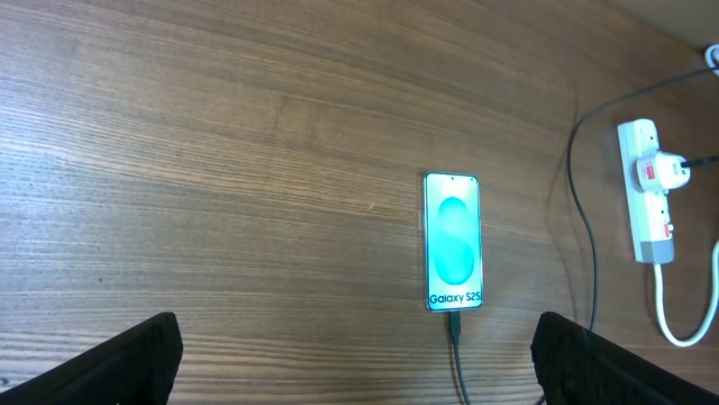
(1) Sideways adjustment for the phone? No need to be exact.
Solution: right by 100 mm
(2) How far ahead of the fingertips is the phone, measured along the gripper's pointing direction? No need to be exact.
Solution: around 269 mm
